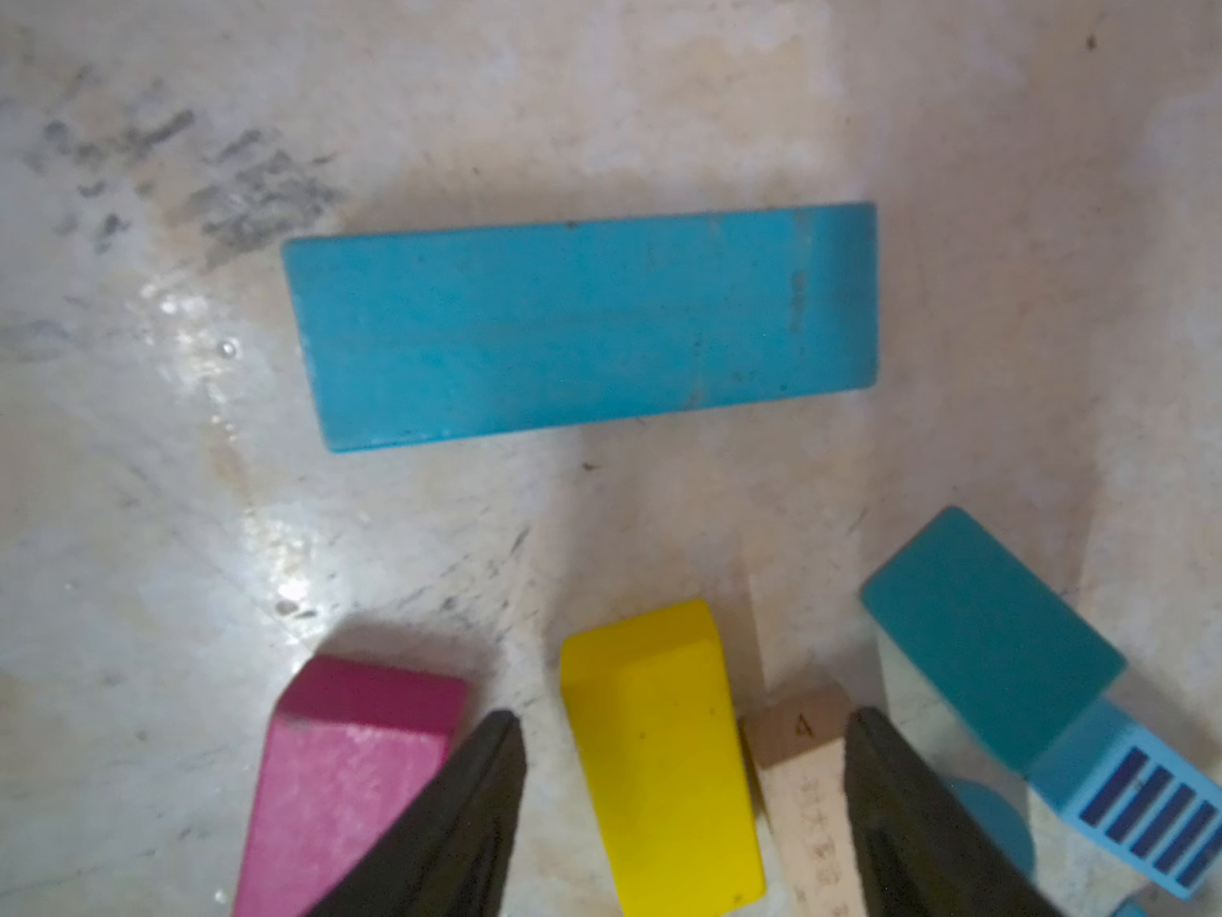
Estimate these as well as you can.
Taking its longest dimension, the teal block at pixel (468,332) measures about 8.9 centimetres.
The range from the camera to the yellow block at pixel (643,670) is 9.6 centimetres.
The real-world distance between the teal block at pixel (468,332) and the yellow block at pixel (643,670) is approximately 6.1 centimetres.
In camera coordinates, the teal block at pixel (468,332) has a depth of 8.0 centimetres.
